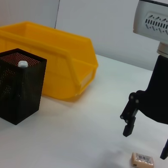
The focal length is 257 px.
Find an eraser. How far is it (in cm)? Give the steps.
Position in the image: (142, 160)
Edge pixels: (131, 160), (153, 160)
Apparent span = 153 - 131 = 22 px
Real span ≈ 3.4 cm
Distance = focal length × real span / apparent span = 257 × 3.4 / 22 = 39.7 cm
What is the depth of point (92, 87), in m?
0.658
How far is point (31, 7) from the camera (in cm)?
78.7
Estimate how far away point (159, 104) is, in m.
0.348
